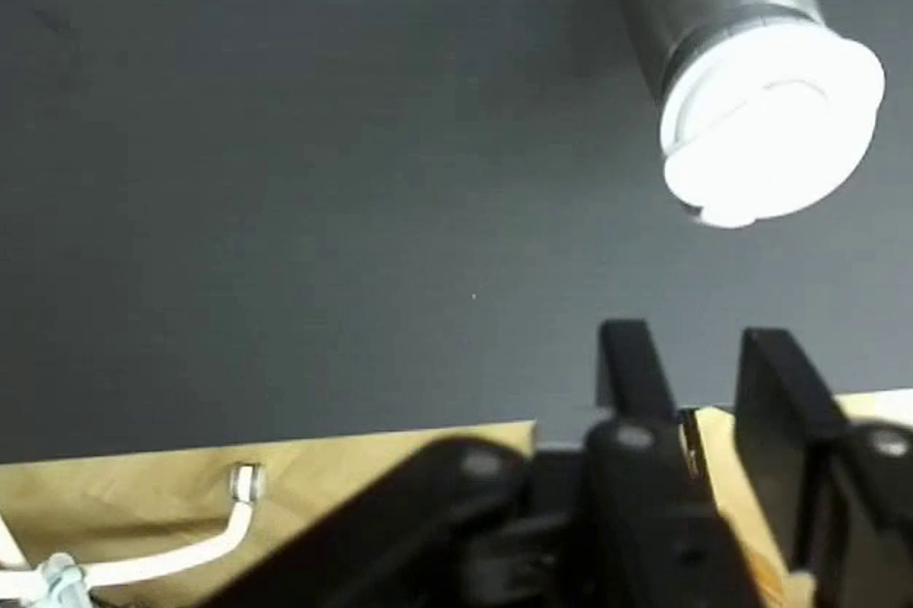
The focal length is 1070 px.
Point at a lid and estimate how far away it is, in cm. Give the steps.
Location: (776, 92)
Edge pixels: (665, 155), (883, 82)
Apparent size = sqrt((883 - 665)^2 + (155 - 82)^2) = 230 px
Real size ≈ 9.1 cm
Depth = focal length * real size / apparent size = 1070 * 9.1 / 230 = 42.3 cm
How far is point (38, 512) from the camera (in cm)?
200.9
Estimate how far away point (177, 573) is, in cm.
201.0
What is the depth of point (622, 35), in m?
0.67
